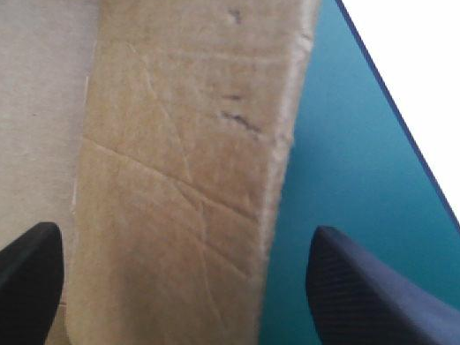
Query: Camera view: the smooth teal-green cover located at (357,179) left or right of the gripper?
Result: right
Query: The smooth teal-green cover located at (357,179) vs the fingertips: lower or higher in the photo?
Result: higher
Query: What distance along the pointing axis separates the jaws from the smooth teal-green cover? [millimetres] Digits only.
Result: 76
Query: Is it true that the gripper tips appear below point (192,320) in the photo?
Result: no
